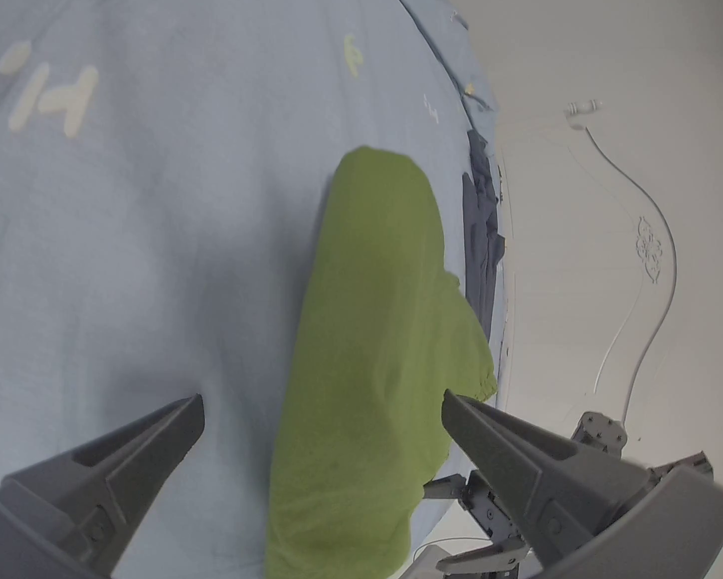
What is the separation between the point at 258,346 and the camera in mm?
110

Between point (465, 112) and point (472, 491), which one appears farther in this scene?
point (465, 112)

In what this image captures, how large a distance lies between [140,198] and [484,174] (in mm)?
634

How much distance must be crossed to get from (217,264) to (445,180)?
1.146 ft

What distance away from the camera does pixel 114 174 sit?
2.28 inches

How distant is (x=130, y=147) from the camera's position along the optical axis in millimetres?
61

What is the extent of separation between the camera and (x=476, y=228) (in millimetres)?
451

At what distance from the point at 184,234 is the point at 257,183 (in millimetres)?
43

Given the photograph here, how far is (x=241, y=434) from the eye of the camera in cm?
10.1

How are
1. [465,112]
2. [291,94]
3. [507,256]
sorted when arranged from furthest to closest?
[507,256] → [465,112] → [291,94]

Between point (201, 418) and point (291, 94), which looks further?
point (291, 94)

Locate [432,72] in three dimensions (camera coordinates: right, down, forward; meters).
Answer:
(0.143, -0.388, 0.377)

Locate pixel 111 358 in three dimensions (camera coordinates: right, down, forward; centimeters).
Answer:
(-8.1, 2.5, 6.0)

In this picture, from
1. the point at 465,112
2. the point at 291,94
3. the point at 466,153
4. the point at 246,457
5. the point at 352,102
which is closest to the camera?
the point at 246,457

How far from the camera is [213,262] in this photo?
0.092m

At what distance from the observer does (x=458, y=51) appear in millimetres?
445

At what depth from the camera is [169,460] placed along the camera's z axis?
0.058 meters

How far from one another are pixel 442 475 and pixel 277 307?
432mm

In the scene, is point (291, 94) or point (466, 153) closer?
point (291, 94)

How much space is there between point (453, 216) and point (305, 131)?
0.992 ft

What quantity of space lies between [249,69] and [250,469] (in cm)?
20.4

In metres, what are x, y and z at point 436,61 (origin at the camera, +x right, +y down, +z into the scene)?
(0.173, -0.466, 0.418)

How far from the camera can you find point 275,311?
0.118 meters
